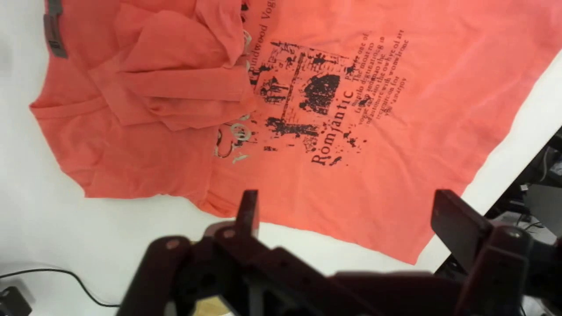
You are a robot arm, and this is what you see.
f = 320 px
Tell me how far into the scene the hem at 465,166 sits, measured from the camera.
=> 42.1 cm
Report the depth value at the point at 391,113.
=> 38.8 cm
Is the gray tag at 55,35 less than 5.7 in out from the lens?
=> no
